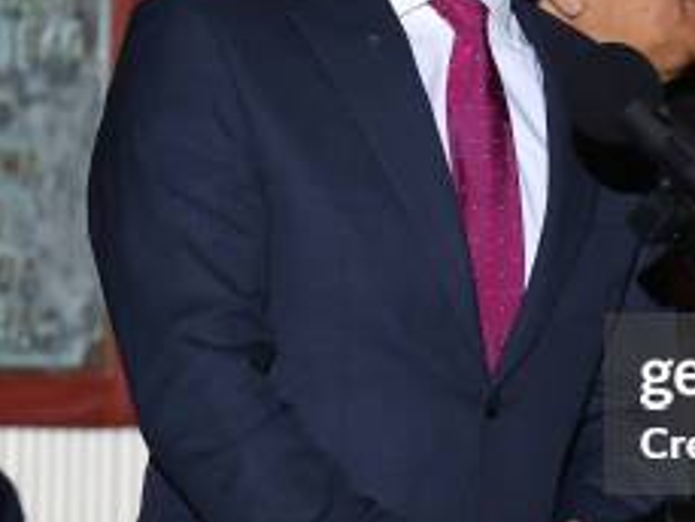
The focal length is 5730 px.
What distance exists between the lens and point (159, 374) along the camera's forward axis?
5.83 meters

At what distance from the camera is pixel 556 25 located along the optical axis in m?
6.50

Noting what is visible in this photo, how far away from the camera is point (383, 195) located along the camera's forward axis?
605 cm

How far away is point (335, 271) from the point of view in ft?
19.7

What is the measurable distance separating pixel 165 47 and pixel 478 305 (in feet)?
1.42

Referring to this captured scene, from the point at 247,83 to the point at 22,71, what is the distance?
3.06m

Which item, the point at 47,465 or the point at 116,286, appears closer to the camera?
the point at 116,286

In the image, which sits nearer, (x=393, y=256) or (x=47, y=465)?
(x=393, y=256)

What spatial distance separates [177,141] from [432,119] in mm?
300

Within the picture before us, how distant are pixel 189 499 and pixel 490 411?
376 mm

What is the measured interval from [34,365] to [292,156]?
3.14 metres

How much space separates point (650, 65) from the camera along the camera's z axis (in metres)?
6.63

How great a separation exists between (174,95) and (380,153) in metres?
0.23

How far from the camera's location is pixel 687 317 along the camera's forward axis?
649 cm

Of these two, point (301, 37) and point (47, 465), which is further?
point (47, 465)

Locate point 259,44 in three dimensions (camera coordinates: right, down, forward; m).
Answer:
(-0.09, -0.23, 6.14)

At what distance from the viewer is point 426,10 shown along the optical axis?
20.7 ft

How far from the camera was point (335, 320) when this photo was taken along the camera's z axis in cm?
599

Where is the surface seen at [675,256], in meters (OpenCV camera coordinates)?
(0.37, -0.01, 6.48)

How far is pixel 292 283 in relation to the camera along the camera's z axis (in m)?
5.99

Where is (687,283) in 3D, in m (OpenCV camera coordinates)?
(0.39, 0.03, 6.64)
